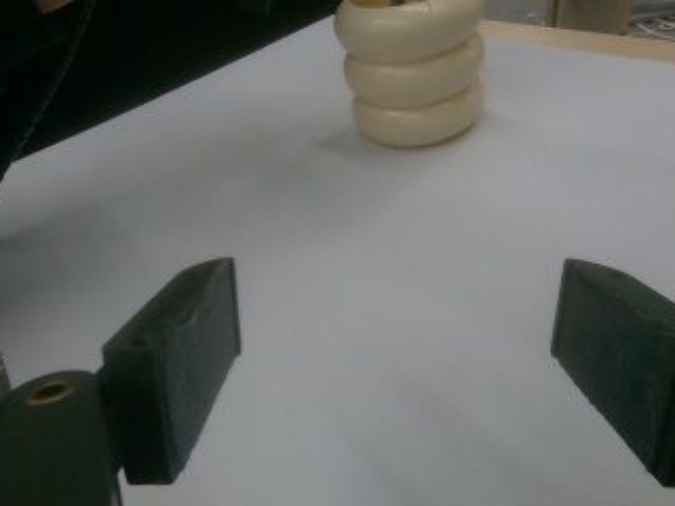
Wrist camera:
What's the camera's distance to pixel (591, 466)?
Around 160 mm
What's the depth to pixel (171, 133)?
Around 437 mm
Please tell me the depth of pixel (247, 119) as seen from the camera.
Around 430 mm
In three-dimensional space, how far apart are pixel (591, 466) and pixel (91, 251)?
Around 318 mm
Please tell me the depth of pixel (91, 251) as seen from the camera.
Around 323 mm
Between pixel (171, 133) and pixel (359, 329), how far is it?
Around 307 mm
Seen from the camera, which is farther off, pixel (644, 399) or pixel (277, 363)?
Pixel (277, 363)
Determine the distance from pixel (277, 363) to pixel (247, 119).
Around 278 mm
